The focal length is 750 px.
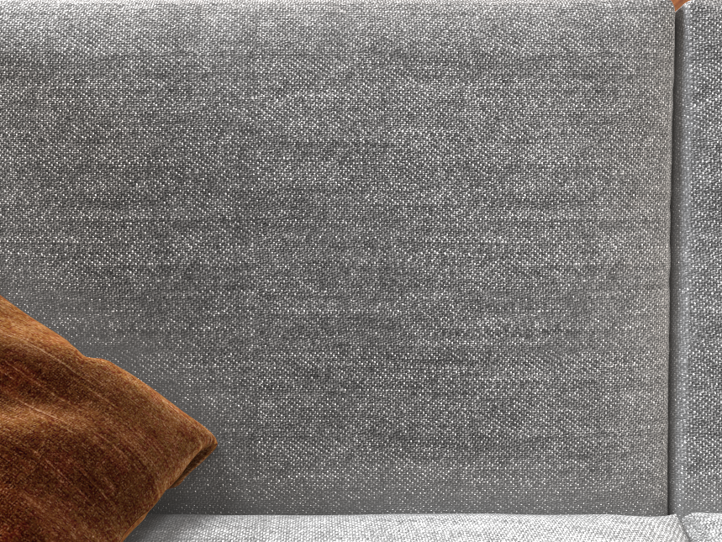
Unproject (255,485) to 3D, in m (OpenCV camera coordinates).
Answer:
(-0.17, 0.34, 1.18)

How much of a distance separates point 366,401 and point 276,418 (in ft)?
0.47

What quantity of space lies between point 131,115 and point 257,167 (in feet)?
0.69

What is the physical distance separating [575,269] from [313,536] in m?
0.56

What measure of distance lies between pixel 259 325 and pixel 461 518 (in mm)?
424

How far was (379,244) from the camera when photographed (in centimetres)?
116

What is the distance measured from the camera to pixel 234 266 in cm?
115

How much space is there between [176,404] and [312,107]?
1.68 feet

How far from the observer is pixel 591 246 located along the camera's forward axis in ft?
3.83

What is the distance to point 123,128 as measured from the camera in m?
1.14

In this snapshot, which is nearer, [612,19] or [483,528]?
[483,528]

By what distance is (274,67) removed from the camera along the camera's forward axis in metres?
1.16

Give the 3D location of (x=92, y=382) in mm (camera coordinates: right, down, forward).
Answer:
(-377, 157, 1033)

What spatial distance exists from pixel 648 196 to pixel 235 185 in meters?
0.65

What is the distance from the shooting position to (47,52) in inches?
44.9

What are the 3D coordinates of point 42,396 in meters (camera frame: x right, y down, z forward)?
(-0.43, 0.17, 0.99)

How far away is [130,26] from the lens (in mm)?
1159

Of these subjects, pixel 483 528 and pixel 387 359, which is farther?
pixel 387 359

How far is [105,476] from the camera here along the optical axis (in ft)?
3.13

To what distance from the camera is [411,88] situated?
1.16 m
